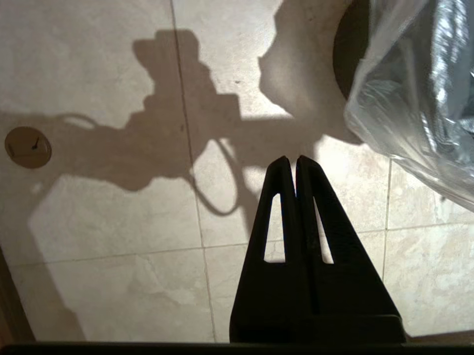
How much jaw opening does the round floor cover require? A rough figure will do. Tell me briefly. 60 millimetres wide.
